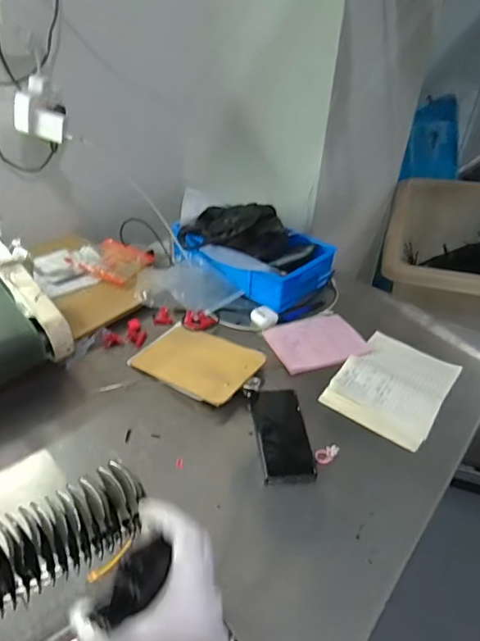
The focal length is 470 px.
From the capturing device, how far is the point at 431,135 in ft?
6.864

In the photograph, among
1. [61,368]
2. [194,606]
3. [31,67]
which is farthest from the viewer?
[31,67]

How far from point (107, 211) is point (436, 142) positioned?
5.316 feet

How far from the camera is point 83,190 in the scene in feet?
3.768

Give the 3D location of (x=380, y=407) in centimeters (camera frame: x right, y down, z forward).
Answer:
(23.1, 14.3, 76.9)

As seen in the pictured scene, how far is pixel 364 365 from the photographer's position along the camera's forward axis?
829 mm

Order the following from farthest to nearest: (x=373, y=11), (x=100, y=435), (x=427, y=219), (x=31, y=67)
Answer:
(x=427, y=219)
(x=373, y=11)
(x=31, y=67)
(x=100, y=435)

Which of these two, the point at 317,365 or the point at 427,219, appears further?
the point at 427,219

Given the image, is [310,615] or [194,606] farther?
[310,615]

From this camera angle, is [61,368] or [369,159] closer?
[61,368]

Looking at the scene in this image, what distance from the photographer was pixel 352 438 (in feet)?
2.384

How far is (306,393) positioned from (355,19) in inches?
31.86

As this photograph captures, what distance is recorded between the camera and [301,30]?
3.403 feet

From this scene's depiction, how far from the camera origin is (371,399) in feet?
2.564

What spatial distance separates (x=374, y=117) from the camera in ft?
4.165

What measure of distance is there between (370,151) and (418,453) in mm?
948

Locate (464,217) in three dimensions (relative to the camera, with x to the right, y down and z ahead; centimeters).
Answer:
(76.1, -34.9, 158.9)

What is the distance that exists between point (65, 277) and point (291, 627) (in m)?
0.799

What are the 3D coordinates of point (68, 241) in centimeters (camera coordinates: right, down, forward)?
(-43.5, -20.0, 118.6)

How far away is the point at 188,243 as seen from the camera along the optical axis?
3.452ft

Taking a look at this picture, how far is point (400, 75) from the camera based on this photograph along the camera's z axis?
49.74 inches

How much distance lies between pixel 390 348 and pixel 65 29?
932 mm

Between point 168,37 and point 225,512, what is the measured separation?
38.65 inches
